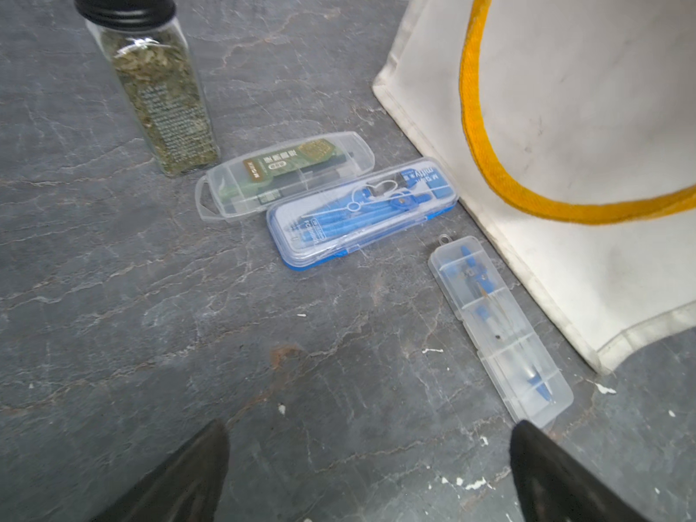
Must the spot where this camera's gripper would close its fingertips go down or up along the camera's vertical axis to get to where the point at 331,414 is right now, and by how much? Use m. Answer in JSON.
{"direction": "down", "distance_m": 0.032}

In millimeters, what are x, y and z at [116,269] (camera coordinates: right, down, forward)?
(-142, 5, 193)

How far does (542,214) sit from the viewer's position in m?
0.185

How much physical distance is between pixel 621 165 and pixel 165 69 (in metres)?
0.292

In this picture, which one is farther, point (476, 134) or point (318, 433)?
point (476, 134)

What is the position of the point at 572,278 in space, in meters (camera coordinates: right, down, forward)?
(0.183, 0.013, 0.223)

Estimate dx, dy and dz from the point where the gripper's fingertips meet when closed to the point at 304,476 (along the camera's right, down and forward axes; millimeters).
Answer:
(-30, 55, 61)

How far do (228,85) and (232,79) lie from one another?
0.033 ft

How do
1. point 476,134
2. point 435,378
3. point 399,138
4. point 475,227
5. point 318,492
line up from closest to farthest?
point 318,492 → point 435,378 → point 476,134 → point 475,227 → point 399,138

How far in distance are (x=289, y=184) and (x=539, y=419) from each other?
0.223m

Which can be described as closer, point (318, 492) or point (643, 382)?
point (318, 492)

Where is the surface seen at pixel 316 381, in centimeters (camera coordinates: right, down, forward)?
(-1.9, 6.8, 17.8)

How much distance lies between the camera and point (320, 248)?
0.200 meters

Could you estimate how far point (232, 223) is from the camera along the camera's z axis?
0.719 ft

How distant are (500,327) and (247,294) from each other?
0.172 metres

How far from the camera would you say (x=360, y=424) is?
170mm

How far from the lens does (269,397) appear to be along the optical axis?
0.171m

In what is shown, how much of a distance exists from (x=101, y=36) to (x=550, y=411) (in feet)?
1.031

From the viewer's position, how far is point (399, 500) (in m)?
0.155

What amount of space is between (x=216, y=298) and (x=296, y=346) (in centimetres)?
5.9

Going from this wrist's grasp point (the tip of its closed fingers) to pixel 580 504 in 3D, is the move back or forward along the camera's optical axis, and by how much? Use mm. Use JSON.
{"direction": "back", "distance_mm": 35}

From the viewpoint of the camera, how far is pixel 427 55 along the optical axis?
0.261 meters

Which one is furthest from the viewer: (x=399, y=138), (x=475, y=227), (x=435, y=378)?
(x=399, y=138)

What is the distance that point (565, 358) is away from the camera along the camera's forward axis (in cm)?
20.7

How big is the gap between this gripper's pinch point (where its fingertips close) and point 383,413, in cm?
8.8

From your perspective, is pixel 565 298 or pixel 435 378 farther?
pixel 565 298

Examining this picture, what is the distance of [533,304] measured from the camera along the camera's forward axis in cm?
22.4
